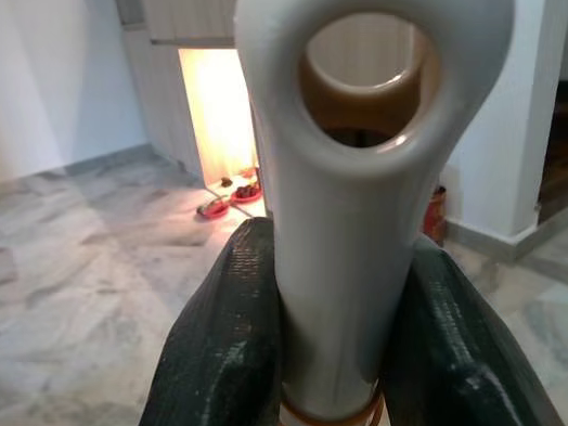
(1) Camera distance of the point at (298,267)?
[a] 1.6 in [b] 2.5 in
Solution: [b]
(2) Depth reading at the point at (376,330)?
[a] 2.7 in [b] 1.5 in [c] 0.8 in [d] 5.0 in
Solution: [a]
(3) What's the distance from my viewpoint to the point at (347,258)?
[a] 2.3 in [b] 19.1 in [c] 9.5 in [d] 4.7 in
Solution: [a]
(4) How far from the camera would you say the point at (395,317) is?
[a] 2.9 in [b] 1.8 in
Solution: [a]
